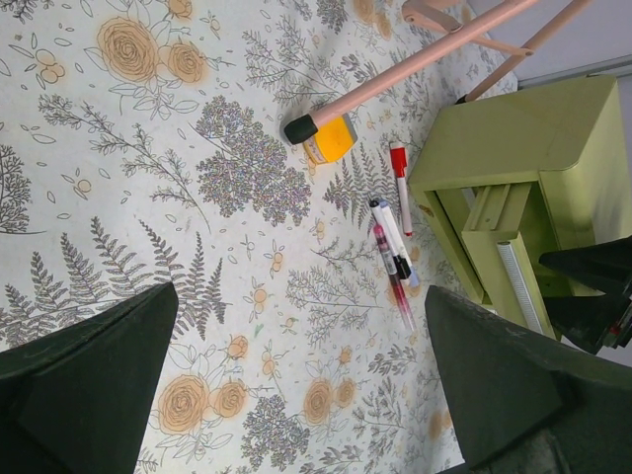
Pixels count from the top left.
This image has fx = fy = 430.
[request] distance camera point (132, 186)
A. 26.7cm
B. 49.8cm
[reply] A. 26.7cm
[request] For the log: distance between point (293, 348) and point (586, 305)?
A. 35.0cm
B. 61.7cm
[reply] A. 35.0cm
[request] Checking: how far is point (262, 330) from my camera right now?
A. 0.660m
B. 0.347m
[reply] B. 0.347m
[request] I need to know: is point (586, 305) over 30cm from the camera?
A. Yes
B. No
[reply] A. Yes
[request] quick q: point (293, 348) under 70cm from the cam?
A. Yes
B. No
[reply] A. Yes
